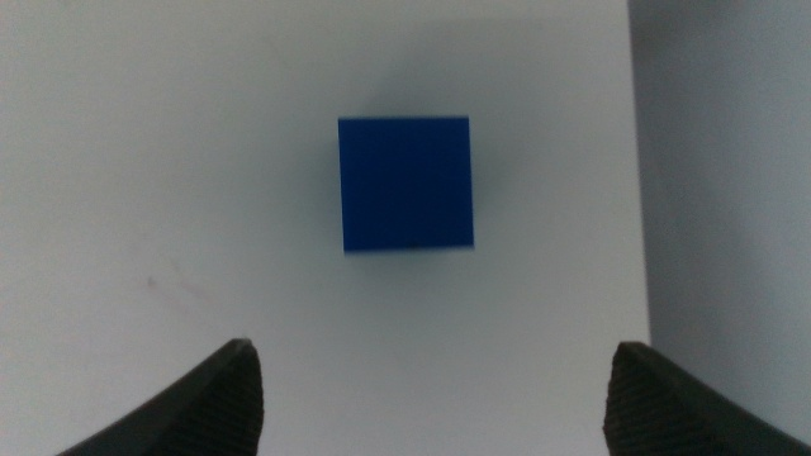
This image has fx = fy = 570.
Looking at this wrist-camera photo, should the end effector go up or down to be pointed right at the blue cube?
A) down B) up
B) up
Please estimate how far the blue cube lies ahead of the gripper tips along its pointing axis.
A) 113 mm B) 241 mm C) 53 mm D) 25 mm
A) 113 mm
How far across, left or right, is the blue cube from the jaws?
6 mm left.
